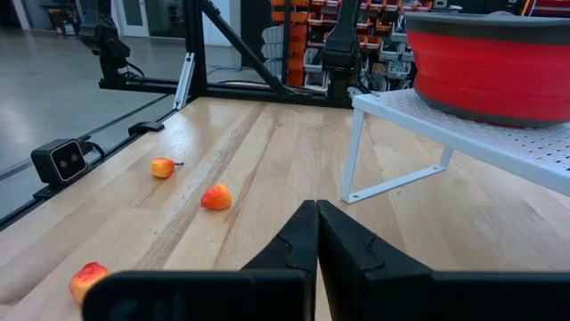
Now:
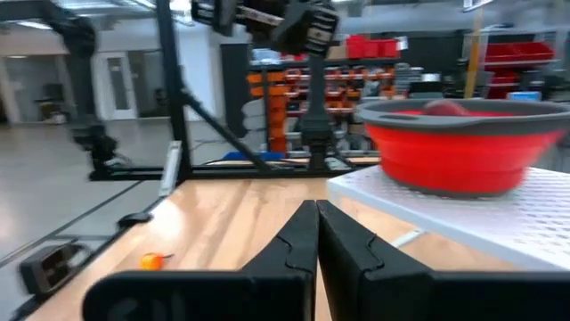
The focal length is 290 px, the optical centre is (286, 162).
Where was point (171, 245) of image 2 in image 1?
[182, 154]
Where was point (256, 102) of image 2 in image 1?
[277, 29]
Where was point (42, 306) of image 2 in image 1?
[56, 195]
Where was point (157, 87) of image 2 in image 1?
[171, 4]
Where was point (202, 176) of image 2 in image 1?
[216, 93]
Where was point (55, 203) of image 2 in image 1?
[70, 115]
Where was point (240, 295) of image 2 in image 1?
on the gripper
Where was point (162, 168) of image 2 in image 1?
[175, 82]
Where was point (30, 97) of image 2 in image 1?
[39, 2]
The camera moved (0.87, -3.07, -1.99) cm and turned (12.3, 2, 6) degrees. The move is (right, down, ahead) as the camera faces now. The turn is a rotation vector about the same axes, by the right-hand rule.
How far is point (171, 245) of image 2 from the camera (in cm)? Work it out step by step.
Same point in image 1: (182, 154)
Lens distortion: small
Without the rotation = (182, 154) rotated by (-12.3, -2, -6) degrees = (171, 229)
Disparity in y = 229 - 245 = -16 px
Pixels from centre = 229 - 162 = 67 px
Depth = (focal length × move down - pixels from centre × move ahead) / disparity = (290 × (-3.07) - 67 × (-1.99)) / (-16) = (-890.3 - (-133.33)) / (-16) = -756.97 / (-16) = 47.3 cm
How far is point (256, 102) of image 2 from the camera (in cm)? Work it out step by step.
Same point in image 1: (277, 29)
Lens distortion: small
Without the rotation = (277, 29) rotated by (-12.3, -2, -6) degrees = (258, 100)
Disparity in x = 258 - 256 = 2 px, too small to triangulate
Depth ≈ 308.4 cm
